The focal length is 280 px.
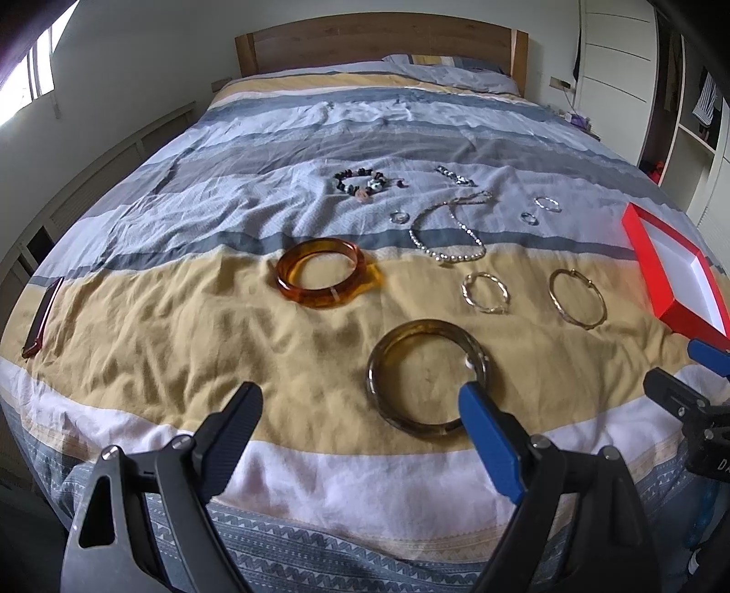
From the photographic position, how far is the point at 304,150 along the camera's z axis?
414 millimetres

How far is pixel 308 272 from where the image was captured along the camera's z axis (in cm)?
23.0

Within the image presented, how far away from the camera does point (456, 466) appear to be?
129 mm

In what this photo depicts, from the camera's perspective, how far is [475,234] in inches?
9.79

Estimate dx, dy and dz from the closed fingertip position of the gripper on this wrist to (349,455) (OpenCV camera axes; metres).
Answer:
(-0.006, 0.045, 0.006)

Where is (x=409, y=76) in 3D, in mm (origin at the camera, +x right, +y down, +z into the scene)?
(243, -1154, 1038)

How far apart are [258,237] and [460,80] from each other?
1485mm

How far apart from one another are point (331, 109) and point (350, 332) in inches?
29.30

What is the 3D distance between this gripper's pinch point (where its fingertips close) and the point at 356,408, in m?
0.031

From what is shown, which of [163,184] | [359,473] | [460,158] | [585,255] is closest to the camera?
[359,473]

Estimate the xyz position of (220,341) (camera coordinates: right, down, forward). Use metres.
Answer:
(-0.103, 0.025, 0.186)

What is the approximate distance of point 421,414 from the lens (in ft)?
0.490

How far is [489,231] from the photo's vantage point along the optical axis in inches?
9.98

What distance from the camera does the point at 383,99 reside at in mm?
732

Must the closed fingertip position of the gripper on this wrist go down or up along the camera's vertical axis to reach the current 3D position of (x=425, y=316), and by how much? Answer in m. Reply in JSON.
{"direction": "up", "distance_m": 0.028}

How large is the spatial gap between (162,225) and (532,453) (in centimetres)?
42.9

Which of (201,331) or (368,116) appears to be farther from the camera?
(368,116)

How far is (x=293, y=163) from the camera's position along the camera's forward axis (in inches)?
14.96

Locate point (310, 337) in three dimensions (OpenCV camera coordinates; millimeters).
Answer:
(-33, 20, 180)

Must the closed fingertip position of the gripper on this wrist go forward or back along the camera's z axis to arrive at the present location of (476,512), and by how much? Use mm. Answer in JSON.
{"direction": "back", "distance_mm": 25}

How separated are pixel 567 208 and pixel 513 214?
0.374ft

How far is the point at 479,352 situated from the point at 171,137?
204.0cm

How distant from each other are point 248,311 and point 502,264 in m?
0.212

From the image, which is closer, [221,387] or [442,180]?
[221,387]

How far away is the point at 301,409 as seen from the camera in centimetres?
15.5

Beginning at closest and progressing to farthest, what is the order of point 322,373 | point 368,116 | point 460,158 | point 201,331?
point 322,373 → point 201,331 → point 460,158 → point 368,116

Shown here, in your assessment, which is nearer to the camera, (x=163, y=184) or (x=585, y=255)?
(x=585, y=255)
